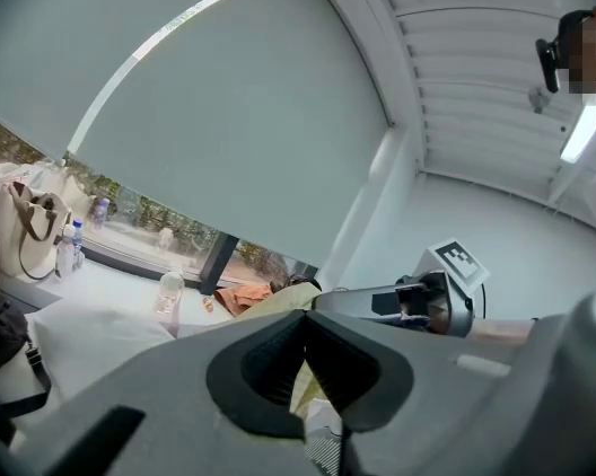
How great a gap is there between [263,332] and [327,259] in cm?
155.1

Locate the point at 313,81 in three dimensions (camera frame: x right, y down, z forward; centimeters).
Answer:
(8.9, -98.3, 82.7)

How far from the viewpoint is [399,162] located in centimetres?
160.8

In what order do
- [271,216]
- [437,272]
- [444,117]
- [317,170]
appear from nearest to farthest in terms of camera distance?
[437,272] → [271,216] → [317,170] → [444,117]

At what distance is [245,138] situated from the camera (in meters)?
0.73

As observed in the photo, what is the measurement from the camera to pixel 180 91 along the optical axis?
0.47 metres

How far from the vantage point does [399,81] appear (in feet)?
3.66

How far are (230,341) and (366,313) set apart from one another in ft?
0.37

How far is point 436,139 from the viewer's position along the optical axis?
1.76m

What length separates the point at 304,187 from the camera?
1.10 metres

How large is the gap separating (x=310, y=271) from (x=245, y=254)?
25.81 inches

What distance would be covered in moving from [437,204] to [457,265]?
2.73 m

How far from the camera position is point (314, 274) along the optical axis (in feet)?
5.32

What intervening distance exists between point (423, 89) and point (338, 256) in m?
2.11

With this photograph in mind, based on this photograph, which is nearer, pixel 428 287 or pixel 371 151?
pixel 428 287

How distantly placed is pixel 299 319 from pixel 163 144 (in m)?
0.80

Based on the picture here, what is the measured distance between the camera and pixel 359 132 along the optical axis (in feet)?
4.28

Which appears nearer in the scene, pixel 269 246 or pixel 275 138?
pixel 275 138

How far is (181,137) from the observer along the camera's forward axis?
554 millimetres

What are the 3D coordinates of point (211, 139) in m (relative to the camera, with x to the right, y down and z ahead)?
(-0.384, -0.429, 0.637)

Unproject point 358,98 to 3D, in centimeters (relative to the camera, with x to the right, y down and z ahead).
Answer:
(51.0, -118.6, 113.9)

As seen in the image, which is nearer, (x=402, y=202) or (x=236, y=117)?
(x=236, y=117)

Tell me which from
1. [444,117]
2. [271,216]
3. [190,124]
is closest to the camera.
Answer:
[190,124]
